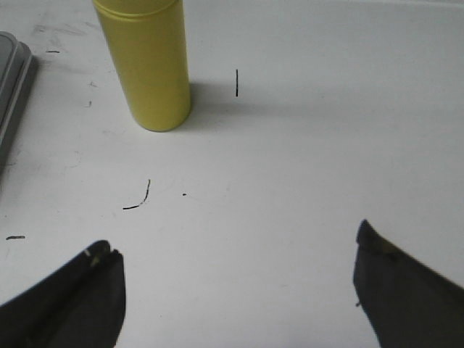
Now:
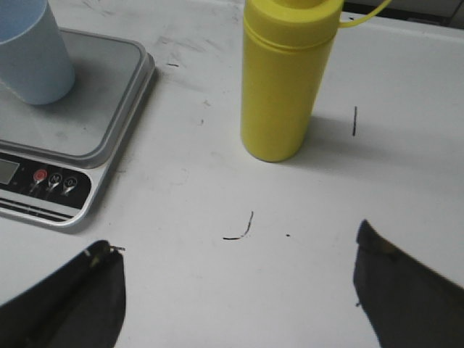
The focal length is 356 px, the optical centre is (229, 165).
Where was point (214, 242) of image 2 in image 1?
[114, 214]
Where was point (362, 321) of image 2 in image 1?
[256, 254]
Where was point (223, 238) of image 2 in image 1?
[123, 209]
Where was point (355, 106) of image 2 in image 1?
[236, 69]
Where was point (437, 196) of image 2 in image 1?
[311, 138]
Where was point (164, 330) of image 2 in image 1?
hidden
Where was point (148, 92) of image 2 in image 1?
[30, 82]
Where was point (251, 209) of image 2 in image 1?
[147, 178]
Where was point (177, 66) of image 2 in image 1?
[57, 52]
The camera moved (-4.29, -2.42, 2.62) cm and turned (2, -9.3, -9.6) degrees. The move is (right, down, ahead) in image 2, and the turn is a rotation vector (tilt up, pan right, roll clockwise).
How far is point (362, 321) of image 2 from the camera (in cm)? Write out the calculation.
Same point in image 1: (256, 254)
Lens distortion: small
Without the rotation = (256, 254) rotated by (-2, 9.3, 9.6) degrees = (299, 278)
Shift in x = 299 - 362 = -63 px
Pixels from centre = 299 - 229 = 70 px
Depth = (focal length * move right - pixels from centre * move ahead) / shift = (356 * (-4.29) - 70 * 2.62) / (-63) = (-1527.24 - 183.4) / (-63) = -1710.64 / (-63) = 27.2 cm
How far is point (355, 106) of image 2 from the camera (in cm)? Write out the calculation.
Same point in image 1: (236, 69)
Lens distortion: small
Without the rotation = (236, 69) rotated by (-2, 9.3, 9.6) degrees = (309, 88)
Shift in x = 309 - 355 = -46 px
Pixels from centre = 309 - 229 = 80 px
Depth = (focal length * move right - pixels from centre * move ahead) / shift = (356 * (-4.29) - 80 * 2.62) / (-46) = (-1527.24 - 209.6) / (-46) = -1736.84 / (-46) = 37.8 cm
